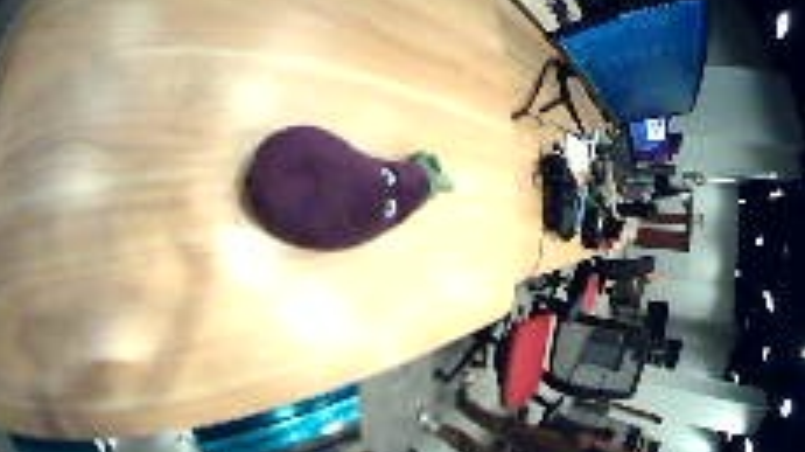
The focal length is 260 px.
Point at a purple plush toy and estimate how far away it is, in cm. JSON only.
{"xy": [327, 197], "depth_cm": 16.5}
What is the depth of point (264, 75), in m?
0.189
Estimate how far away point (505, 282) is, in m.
0.432
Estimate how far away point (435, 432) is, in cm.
133.7
